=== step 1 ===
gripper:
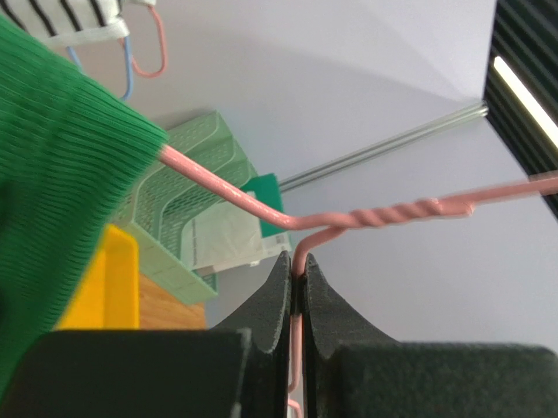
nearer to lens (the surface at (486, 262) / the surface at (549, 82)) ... surface at (486, 262)
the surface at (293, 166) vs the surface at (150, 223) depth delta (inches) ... 11.5
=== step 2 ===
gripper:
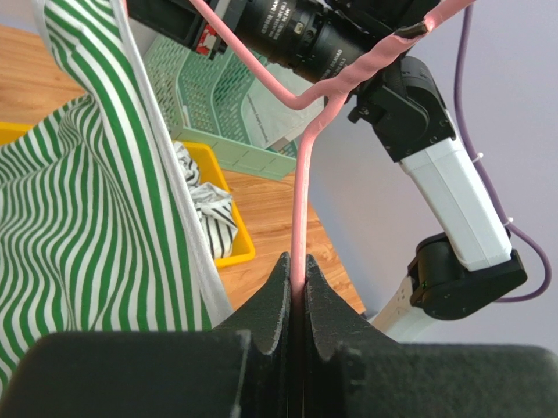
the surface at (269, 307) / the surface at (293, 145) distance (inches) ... 34.1
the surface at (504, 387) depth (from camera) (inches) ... 1.2
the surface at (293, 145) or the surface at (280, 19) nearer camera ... surface at (280, 19)
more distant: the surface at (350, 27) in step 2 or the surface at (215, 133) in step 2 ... surface at (215, 133) in step 2
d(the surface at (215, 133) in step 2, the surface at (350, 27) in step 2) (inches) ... 19.7
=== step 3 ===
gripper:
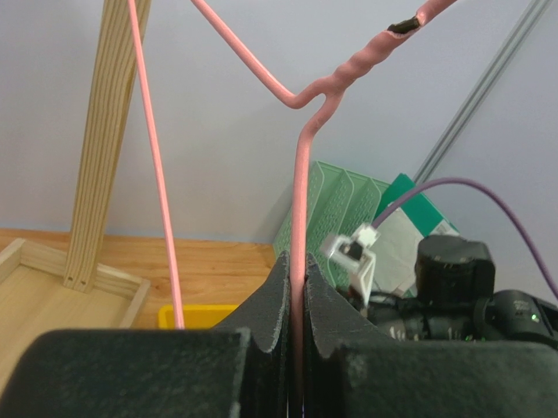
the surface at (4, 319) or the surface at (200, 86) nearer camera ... surface at (4, 319)
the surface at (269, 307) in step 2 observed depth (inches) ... 3.6
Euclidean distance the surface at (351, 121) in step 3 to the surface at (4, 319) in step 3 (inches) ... 30.1
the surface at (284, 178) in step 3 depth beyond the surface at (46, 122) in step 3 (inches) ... 10.2
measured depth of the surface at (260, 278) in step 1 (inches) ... 42.1
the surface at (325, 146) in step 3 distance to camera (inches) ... 35.8
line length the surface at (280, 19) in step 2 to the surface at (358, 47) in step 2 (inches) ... 2.5
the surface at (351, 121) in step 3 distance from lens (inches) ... 35.1
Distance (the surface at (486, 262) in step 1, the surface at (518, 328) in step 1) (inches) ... 6.5
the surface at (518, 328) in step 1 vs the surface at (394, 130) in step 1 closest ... surface at (518, 328) in step 1
